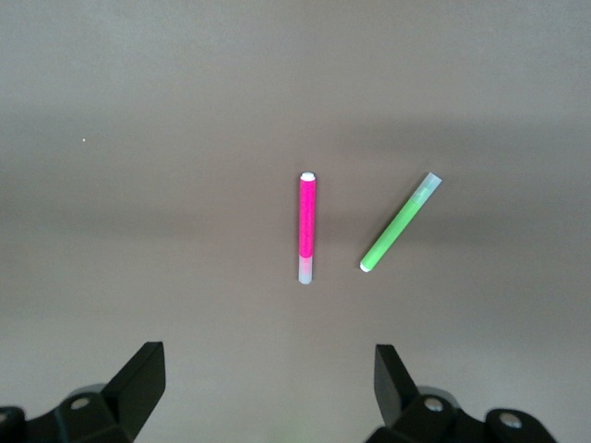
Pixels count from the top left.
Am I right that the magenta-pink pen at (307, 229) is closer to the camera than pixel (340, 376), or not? Yep.
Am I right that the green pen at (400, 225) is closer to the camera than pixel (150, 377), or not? Nope.
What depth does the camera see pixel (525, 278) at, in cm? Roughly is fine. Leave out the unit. 43
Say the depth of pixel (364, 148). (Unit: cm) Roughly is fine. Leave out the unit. 37
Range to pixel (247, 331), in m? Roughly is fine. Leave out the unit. 0.47
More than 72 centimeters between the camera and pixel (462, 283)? Nope.
